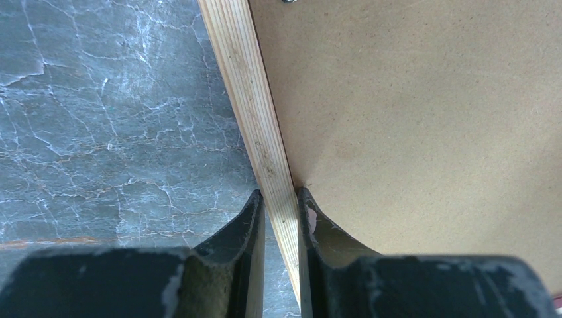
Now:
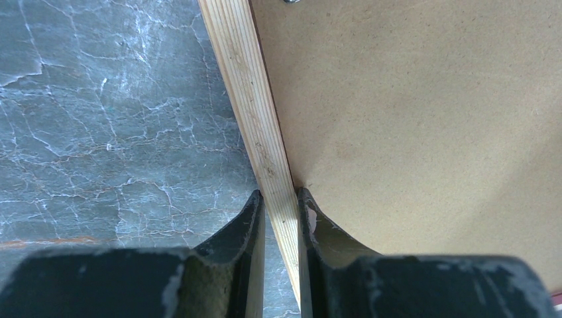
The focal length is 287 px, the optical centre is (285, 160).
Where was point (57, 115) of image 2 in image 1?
[58, 115]
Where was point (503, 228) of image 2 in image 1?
[505, 229]
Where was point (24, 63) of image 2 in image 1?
[27, 63]
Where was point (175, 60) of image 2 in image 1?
[176, 60]
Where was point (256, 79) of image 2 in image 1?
[256, 79]
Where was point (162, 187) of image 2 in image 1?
[163, 187]
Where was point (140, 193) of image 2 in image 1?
[141, 192]
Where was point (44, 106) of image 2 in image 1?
[46, 106]
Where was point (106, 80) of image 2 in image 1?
[107, 80]
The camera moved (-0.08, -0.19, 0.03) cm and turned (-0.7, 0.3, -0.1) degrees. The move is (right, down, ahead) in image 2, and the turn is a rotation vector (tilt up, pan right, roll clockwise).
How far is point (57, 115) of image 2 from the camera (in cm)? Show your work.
Match in image 1: (58, 115)
Lens distortion: small
Corrected for the turn = (58, 115) rotated by (0.7, -0.3, 0.1) degrees = (55, 111)
Disparity in y = 111 − 115 = -4 px, too small to triangulate
Depth by eye ≈ 11.7 cm
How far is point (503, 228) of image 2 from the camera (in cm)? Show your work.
Match in image 1: (505, 229)
Lens distortion: small
Corrected for the turn = (505, 229) rotated by (0.7, -0.3, 0.1) degrees = (502, 225)
Disparity in y = 225 − 228 = -3 px, too small to triangulate
Depth by eye ≈ 21.6 cm
